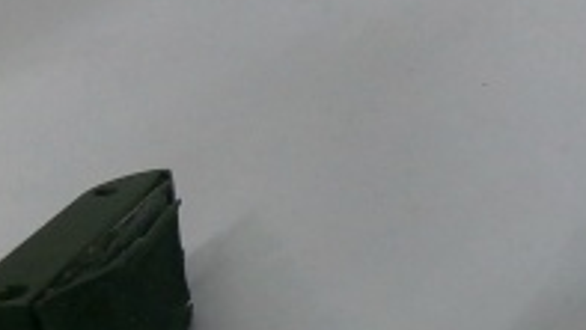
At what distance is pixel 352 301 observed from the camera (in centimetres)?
10.1

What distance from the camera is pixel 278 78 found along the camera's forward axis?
12.6cm

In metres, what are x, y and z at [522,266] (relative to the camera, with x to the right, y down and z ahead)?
(0.037, 0.016, 0.100)

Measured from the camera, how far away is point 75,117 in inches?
5.03

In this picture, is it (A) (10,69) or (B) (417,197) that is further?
(A) (10,69)

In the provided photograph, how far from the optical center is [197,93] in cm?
12.7

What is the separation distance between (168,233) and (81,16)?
0.233ft

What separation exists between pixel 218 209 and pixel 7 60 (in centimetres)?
5.6

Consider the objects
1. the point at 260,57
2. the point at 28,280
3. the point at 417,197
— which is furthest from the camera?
the point at 260,57

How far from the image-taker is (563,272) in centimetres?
9.8

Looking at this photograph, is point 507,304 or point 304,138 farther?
point 304,138

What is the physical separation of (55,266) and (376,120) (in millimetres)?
65

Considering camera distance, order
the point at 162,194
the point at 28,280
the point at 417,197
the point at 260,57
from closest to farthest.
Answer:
the point at 28,280 < the point at 162,194 < the point at 417,197 < the point at 260,57

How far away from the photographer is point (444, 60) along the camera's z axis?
4.82 inches

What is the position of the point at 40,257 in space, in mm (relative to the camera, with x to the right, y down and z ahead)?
(-26, 10, 72)

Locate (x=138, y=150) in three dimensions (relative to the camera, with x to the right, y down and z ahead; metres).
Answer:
(-0.027, -0.002, 0.122)

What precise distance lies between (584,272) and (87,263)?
0.240 feet

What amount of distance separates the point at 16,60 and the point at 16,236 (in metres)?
0.039

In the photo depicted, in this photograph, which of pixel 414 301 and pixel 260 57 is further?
pixel 260 57

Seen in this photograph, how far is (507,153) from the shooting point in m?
0.111

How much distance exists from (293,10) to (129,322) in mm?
77

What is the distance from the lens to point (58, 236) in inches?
2.99

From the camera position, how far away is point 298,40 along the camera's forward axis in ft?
0.426
